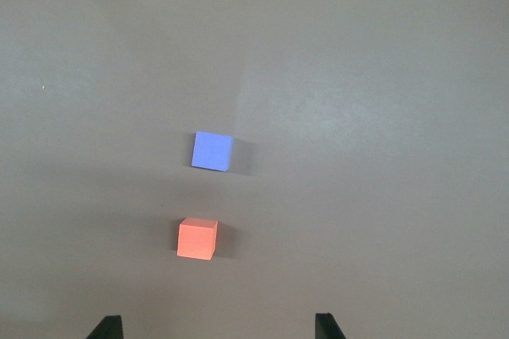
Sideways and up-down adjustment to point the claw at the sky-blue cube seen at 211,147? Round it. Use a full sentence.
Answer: To point right at the sky-blue cube seen at 211,147, I need to shift 4 cm left and 11 cm up.
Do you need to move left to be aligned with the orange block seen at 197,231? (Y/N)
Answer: Y
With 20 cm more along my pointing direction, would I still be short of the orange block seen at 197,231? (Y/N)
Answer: Y
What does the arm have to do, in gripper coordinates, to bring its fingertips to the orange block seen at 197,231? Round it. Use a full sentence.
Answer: The fingertips will meet the orange block seen at 197,231 after a gripper-frame move of 6 cm left, 4 cm down and 42 cm forward.
